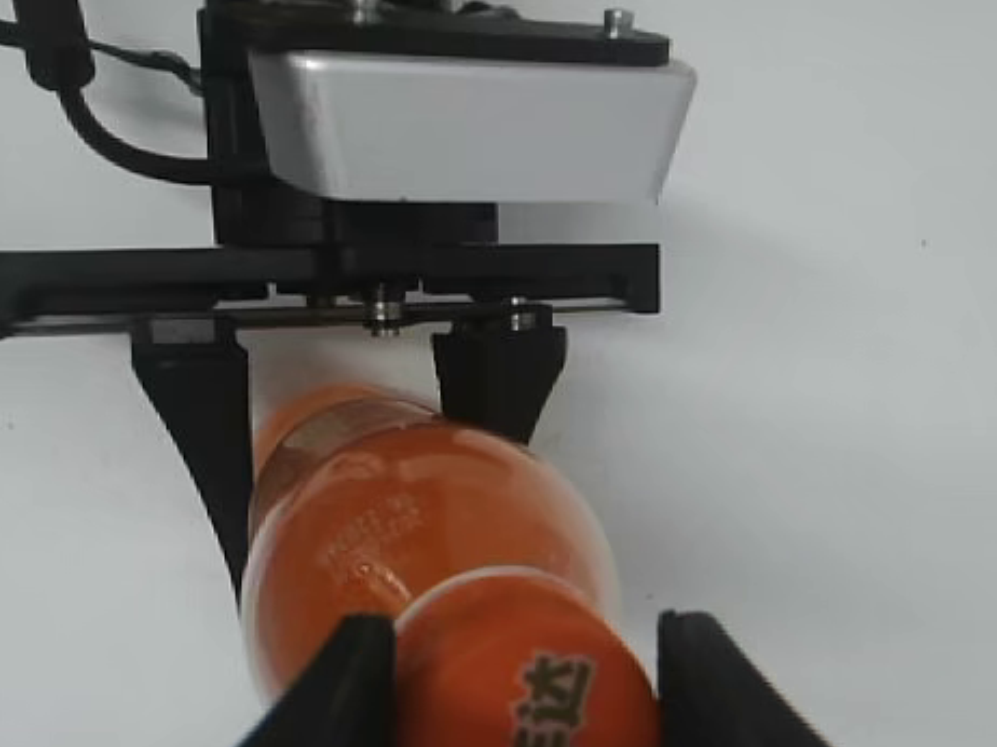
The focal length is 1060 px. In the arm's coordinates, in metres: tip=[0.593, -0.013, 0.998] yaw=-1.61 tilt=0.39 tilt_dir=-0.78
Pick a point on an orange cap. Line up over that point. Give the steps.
Orange cap: pixel (525, 743)
Where the gripper would land: (530, 698)
Gap right in the picture ≈ -0.004 m
Gap up in the picture ≈ 0.000 m
Picture right, in the arm's axes = (cos(yaw), sin(yaw)) = (cos(-1.61), sin(-1.61)) = (-0.039, -0.999)
Picture up, in the arm's axes = (-sin(yaw), cos(yaw)) = (0.999, -0.039)
Move = gap right · picture right + gap up · picture up = -0.004 · (-0.039, -0.999) + 0.000 · (0.999, -0.039) = (0.000, 0.004) m
Goal = tip + move = (0.593, -0.013) + (0.000, 0.004) = (0.593, -0.009) m
Distance to move = √(0.000² + 0.004²) = 0.004 m
Lined up to begin with (within 0.02 m)? 0.004 < 0.02, so yes
